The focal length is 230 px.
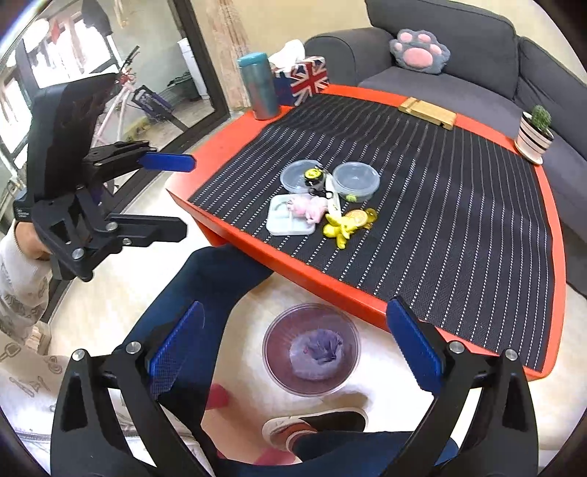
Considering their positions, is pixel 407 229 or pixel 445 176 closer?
pixel 407 229

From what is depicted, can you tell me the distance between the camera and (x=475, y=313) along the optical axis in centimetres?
17.2

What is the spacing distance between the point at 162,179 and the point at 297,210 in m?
1.435

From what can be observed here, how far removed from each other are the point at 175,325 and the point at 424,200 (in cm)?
30.3

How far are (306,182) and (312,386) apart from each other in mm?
459

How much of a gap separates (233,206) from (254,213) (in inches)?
1.61

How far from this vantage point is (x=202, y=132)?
1440 mm

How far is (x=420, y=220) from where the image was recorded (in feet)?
0.817

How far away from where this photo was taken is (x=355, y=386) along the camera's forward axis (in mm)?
534

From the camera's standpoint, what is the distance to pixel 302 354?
1.908 ft

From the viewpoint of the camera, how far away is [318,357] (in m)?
0.571

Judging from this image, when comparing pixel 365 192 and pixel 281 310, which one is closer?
pixel 365 192

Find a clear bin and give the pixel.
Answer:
(311, 348)

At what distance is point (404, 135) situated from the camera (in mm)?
351

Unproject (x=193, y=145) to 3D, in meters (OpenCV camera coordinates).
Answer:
(-0.724, -0.668, 1.427)

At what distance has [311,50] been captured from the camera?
0.610 meters

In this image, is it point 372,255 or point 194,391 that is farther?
point 194,391

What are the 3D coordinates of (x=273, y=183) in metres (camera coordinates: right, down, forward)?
(-0.029, -0.081, 0.331)
